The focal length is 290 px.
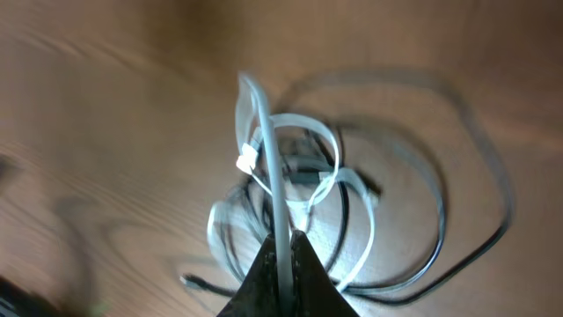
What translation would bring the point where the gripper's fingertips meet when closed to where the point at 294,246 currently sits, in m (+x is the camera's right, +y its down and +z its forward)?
(0.005, -0.009, -0.012)

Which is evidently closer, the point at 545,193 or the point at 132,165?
the point at 545,193

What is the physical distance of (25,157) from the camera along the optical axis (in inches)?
17.19

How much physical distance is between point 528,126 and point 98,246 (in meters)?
0.50

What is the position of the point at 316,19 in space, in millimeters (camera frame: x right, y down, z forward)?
(36, -131, 272)

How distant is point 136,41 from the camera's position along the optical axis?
349 millimetres

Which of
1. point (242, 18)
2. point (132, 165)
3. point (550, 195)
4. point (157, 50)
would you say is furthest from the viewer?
point (132, 165)

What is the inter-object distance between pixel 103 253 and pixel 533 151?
0.49m

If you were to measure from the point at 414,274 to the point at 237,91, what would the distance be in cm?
24.7

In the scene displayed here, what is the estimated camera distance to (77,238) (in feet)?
1.34

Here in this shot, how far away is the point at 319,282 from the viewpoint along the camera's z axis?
0.06 metres

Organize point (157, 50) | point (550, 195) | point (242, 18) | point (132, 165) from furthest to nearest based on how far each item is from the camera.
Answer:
point (132, 165), point (157, 50), point (242, 18), point (550, 195)

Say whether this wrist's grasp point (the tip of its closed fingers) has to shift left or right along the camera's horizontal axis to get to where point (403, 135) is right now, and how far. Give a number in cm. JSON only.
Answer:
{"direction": "right", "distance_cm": 11.0}

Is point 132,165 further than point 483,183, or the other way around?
point 132,165

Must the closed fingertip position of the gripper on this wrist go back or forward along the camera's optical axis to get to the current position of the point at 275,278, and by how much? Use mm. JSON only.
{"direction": "back", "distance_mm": 29}

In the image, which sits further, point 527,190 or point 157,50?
point 157,50

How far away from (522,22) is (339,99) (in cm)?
14.9

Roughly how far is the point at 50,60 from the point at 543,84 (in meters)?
0.57

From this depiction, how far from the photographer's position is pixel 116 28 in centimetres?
35.8

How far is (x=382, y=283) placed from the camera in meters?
0.27

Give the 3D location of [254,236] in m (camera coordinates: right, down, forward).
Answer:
(-0.026, 0.085, 0.308)

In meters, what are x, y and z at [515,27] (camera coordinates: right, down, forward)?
(0.184, -0.101, 0.220)

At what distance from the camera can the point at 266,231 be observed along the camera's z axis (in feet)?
0.99

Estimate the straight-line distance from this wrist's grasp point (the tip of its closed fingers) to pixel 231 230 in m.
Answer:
0.23

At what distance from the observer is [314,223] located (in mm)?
285

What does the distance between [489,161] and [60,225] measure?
0.54 meters

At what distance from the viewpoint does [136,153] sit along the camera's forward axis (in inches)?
14.12
